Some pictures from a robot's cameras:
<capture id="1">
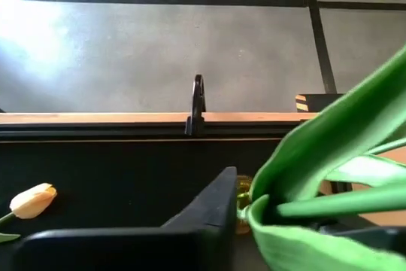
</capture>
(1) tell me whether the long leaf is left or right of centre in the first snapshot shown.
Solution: Right.
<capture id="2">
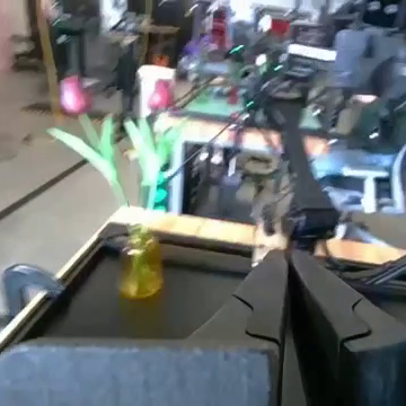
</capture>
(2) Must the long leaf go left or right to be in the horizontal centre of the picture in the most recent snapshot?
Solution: Right.
